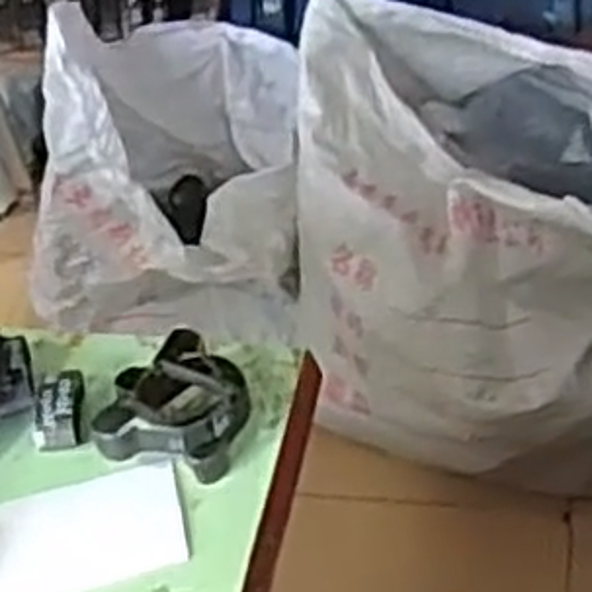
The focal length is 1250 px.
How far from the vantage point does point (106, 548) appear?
0.952 meters

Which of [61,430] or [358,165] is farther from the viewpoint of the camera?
[358,165]

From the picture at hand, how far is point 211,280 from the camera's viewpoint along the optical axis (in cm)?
176.9

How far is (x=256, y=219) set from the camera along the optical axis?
5.944 feet

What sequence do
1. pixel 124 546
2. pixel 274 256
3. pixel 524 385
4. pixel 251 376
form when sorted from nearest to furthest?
pixel 124 546 → pixel 251 376 → pixel 524 385 → pixel 274 256

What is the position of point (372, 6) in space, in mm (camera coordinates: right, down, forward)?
(104, -393, 1699)

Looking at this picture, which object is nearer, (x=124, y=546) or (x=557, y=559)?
(x=124, y=546)

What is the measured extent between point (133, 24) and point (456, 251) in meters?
0.680

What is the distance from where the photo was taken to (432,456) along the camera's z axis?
175.1cm

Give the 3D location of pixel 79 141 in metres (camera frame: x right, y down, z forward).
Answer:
(-0.288, -0.205, 1.677)

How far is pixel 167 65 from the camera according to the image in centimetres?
185.2

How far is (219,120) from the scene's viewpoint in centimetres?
191.9

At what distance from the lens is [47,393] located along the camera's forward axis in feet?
3.462

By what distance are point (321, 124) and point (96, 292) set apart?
1.416 ft

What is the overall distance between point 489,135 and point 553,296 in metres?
0.276

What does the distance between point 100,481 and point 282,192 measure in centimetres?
90.5

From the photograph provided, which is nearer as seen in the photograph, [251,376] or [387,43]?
[251,376]

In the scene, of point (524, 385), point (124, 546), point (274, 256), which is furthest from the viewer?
point (274, 256)

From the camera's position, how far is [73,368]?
1.080 m

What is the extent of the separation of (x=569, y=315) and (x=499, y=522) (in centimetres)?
33.9

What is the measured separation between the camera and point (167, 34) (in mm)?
1836

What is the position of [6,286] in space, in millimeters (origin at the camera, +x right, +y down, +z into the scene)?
(-500, -16, 2177)

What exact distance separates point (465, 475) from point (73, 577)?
3.048 feet
